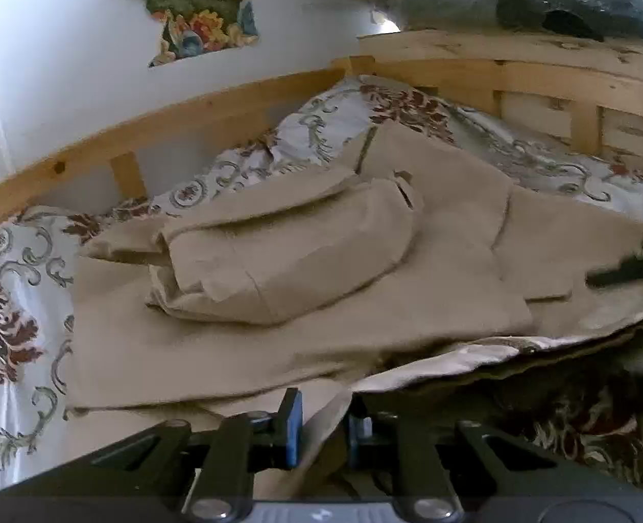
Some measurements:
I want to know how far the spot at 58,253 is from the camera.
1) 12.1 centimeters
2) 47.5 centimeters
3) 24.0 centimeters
2
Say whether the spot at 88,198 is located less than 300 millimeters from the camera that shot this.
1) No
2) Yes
1
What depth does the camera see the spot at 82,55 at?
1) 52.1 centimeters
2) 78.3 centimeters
1
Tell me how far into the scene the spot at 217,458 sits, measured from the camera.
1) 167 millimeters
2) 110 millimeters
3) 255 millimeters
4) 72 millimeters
4
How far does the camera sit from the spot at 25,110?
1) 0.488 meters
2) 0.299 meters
1
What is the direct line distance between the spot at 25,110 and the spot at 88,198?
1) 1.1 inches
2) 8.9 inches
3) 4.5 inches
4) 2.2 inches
2
